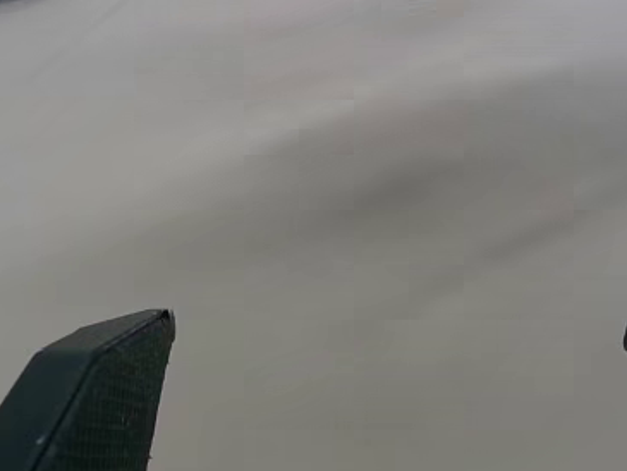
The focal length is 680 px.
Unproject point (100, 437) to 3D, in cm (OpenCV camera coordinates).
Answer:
(-2.3, 2.2, 7.3)

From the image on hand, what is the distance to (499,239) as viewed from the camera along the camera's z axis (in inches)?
10.02

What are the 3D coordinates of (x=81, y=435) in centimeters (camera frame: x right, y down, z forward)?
(-2.3, 2.0, 6.8)

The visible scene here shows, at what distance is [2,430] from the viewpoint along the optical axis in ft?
0.213

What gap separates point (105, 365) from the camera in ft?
0.253

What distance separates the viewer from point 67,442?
0.214 feet

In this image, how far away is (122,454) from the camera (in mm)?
79

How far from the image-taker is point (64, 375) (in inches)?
2.85

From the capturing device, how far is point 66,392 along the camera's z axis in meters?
0.069

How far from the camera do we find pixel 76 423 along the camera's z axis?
0.221 feet

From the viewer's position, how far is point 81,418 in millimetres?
68
